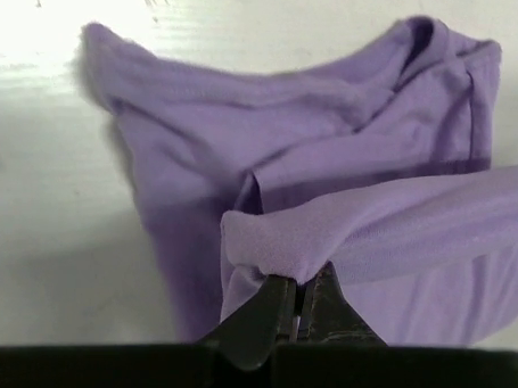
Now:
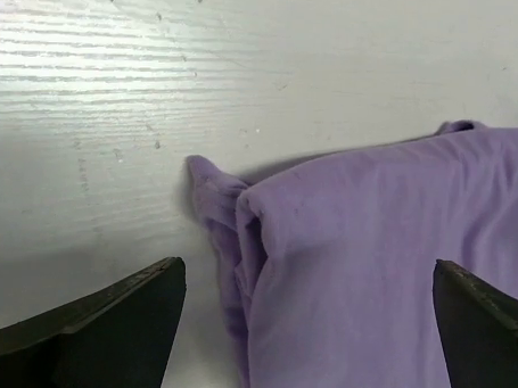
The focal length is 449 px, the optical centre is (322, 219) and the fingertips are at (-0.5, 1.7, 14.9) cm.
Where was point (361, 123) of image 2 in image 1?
[299, 8]
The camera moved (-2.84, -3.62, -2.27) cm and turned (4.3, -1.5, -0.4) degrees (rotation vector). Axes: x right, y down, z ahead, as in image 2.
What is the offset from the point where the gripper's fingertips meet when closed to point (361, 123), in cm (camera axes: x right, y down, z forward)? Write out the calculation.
Match in image 1: (299, 8)
Lens distortion: small
Corrected for the turn = (299, 8) rotated by (-4.3, 1.5, 0.4) degrees = (313, 48)
Shift in y = 48 - 123 = -75 px
Pixels from centre = 48 - 219 = -171 px
Depth = (focal length * move down - pixels from centre * move ahead) / shift = (449 * (-3.62) - (-171) * (-2.27)) / (-75) = (-1625.38 - 388.17) / (-75) = -2013.55 / (-75) = 26.8 cm
Right of the camera = (x - centre x) * depth / focal length = (361 - 322) * 26.8 / 449 = 2.3 cm
Down from the camera = (y - centre y) * depth / focal length = (123 - 219) * 26.8 / 449 = -5.7 cm
From the fingertips = (right, down, depth) - fingertips = (2.3, -5.7, 26.8) - (-0.5, 1.7, 14.9) = (2.8, -7.4, 11.9) cm
Between the fingers? no
